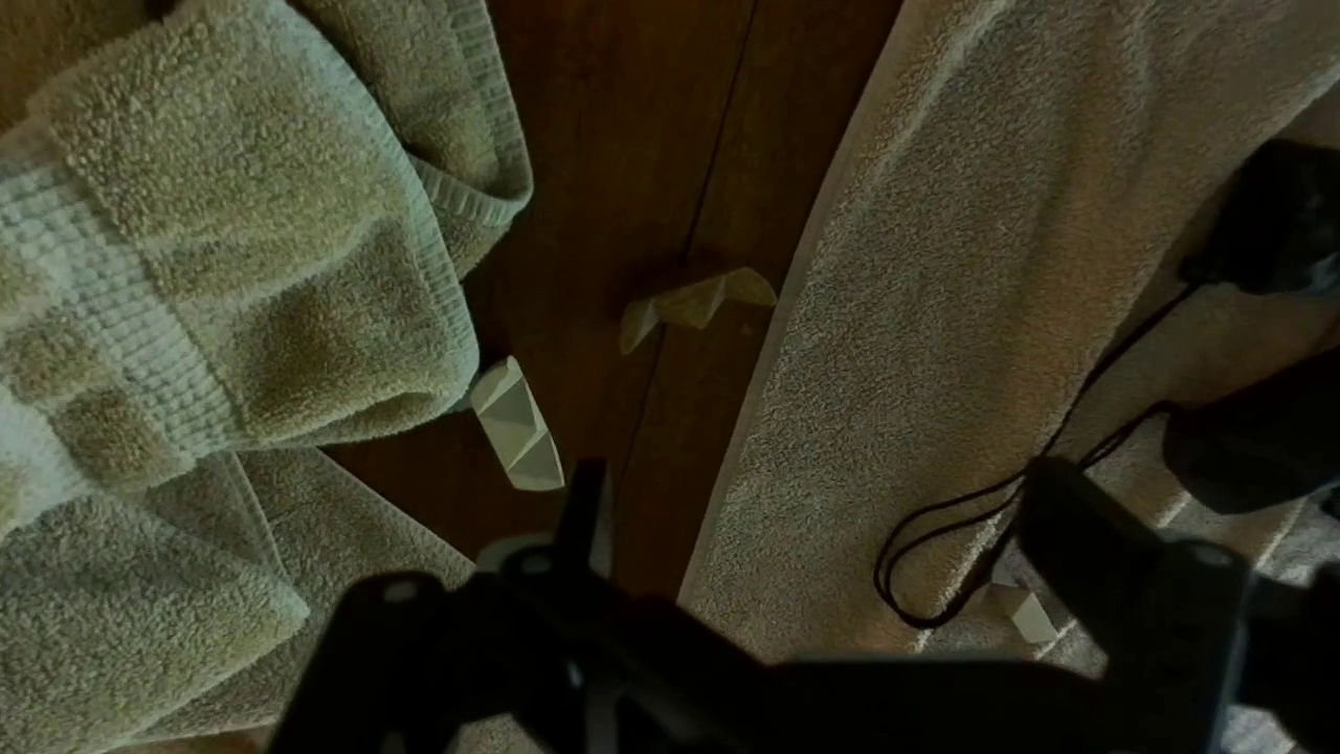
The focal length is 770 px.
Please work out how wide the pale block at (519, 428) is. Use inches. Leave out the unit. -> 1.1
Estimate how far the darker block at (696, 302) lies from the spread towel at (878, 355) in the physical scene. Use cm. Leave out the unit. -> 11.3
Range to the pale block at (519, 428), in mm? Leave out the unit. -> 359
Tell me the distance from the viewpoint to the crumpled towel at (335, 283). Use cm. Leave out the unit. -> 28.8
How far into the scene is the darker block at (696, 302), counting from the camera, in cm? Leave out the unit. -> 34.7
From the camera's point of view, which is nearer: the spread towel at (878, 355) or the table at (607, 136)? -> table
